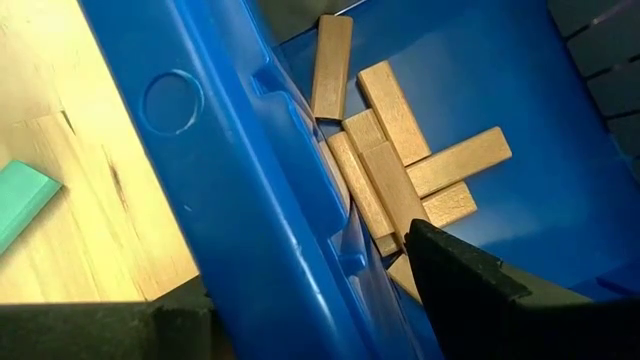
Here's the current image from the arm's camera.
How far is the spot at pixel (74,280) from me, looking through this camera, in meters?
0.184 m
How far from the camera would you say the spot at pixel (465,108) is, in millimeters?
256 mm
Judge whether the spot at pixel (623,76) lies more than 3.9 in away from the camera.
yes
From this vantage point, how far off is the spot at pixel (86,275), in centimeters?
18.6 cm
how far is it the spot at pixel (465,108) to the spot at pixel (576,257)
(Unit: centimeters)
14.3 cm
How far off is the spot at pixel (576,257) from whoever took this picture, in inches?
9.8 in
